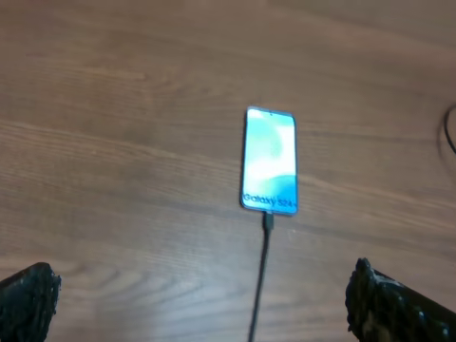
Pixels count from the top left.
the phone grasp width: 0.07 metres.
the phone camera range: 0.40 metres.
